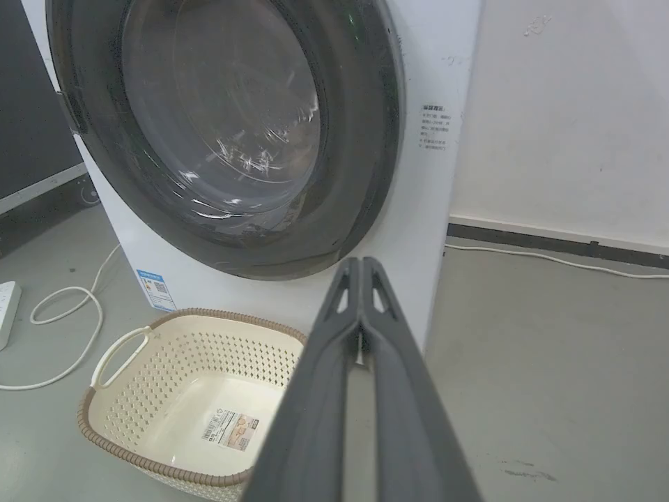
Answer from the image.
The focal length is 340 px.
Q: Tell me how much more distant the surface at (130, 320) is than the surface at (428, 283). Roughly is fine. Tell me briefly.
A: Roughly 33 cm.
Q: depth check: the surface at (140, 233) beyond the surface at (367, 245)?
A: Yes
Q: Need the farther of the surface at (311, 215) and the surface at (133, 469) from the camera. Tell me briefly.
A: The surface at (133, 469) is further.
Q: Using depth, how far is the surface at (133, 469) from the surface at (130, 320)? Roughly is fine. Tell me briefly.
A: About 36 cm, straight-line.
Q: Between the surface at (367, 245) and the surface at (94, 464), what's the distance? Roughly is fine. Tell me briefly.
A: About 56 cm, straight-line.
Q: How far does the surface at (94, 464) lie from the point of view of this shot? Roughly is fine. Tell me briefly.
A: I'd say 54 cm.
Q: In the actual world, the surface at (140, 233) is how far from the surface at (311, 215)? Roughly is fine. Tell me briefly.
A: That's roughly 39 cm.
